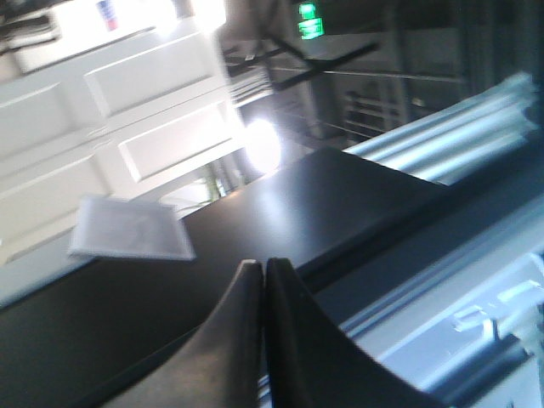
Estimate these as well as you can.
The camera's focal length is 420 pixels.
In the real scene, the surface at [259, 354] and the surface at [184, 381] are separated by 0.02 meters, point to point.
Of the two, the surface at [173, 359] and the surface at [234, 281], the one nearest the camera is the surface at [173, 359].
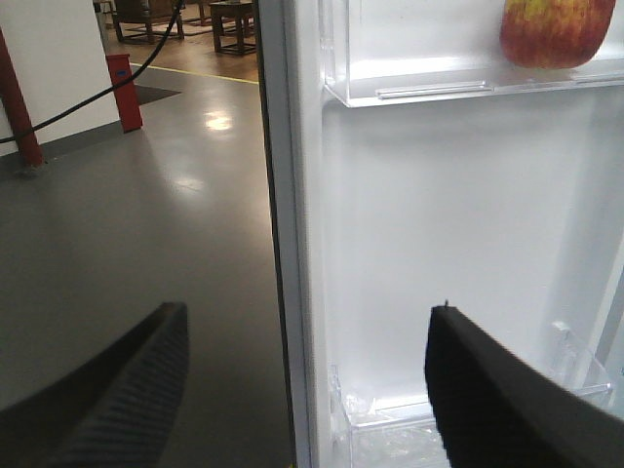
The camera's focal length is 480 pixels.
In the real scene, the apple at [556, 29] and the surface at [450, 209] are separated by 0.19 meters, point to point.
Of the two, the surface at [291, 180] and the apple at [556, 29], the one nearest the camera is the apple at [556, 29].
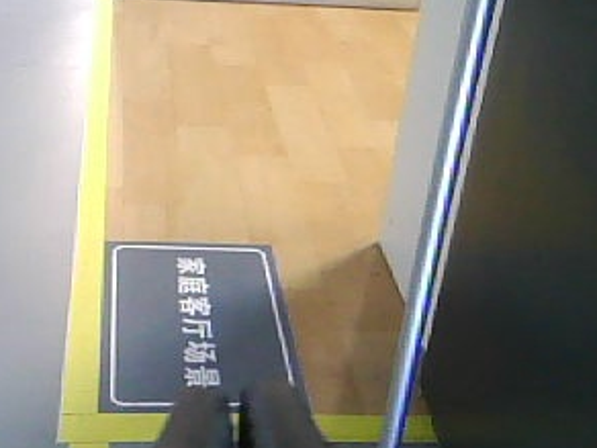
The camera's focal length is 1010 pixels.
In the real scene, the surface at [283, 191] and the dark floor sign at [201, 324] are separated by 0.49 meters, point to point.
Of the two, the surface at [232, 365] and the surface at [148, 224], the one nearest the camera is the surface at [232, 365].
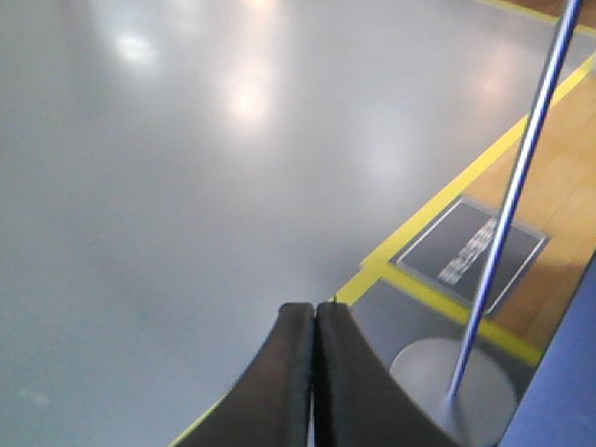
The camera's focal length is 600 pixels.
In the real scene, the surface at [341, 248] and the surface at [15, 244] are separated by 0.85 meters, point to point.
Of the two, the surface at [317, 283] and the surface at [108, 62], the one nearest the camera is the surface at [317, 283].
